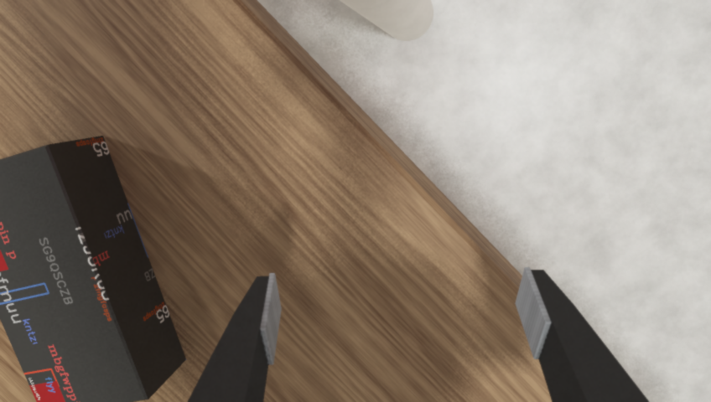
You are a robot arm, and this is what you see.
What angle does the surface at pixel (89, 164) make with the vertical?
Approximately 0°
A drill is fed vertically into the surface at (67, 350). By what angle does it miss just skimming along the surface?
Approximately 90°
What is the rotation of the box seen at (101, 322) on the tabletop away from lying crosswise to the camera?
Approximately 74°
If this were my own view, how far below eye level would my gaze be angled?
Approximately 72°
